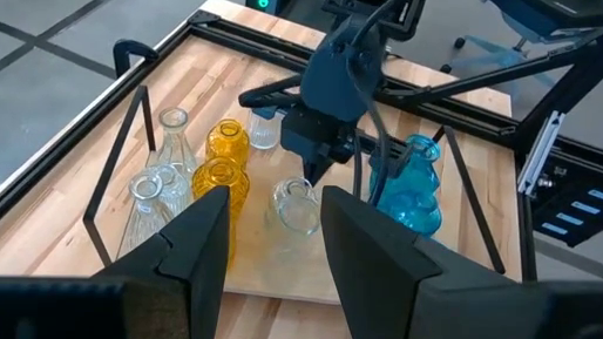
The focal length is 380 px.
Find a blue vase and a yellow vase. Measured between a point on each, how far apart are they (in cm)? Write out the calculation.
Blue vase: at (410, 204), depth ≈ 47.0 cm
Yellow vase: at (227, 144), depth ≈ 50.9 cm
Gap in the image plane ≈ 24.0 cm
Depth gap = 50.9 − 47.0 = 3.9 cm
Total distance = √(gap in the image plane² + depth gap²) = √(24.0² + 3.9²) = 24.3 cm
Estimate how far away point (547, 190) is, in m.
0.777
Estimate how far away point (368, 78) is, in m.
0.302
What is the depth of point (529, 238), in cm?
61.7
